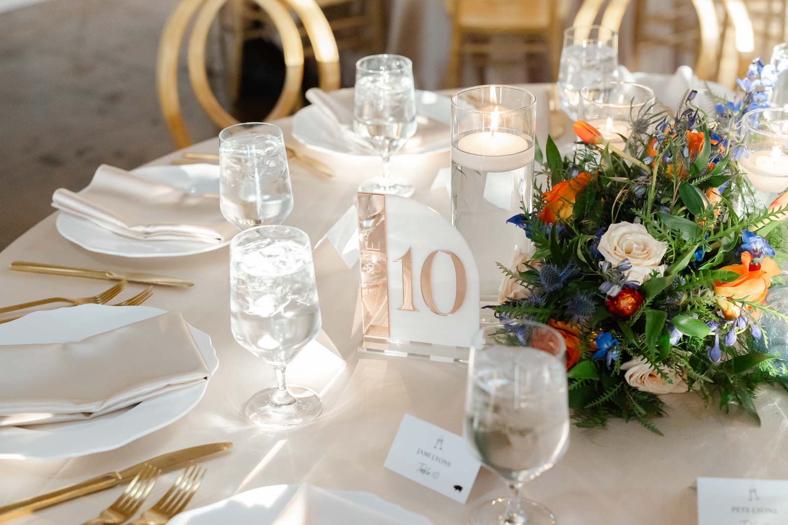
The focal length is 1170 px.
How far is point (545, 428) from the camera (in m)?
0.94
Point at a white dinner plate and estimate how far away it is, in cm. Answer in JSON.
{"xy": [142, 247], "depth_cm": 139.1}
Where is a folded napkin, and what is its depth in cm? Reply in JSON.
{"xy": [145, 208], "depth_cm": 146.1}
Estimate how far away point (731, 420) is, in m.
1.12
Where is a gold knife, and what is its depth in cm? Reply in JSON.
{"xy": [99, 273], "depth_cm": 134.9}
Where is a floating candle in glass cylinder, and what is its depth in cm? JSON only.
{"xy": [491, 174], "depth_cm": 123.1}
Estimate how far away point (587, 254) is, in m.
1.13
